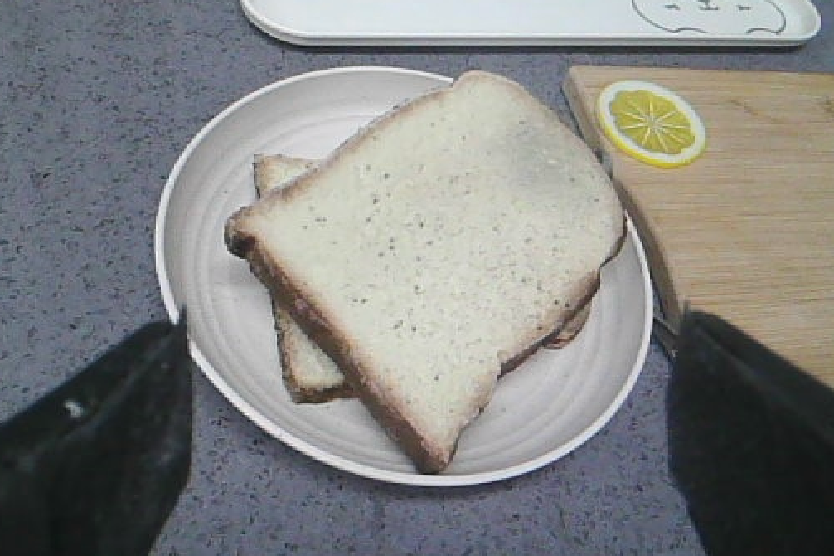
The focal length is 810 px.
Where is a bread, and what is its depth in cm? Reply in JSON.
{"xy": [443, 244], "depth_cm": 30.0}
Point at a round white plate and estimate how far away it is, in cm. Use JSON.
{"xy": [549, 405], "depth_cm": 31.2}
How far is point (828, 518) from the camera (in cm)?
7.6
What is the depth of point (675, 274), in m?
0.36
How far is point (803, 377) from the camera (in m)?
0.09
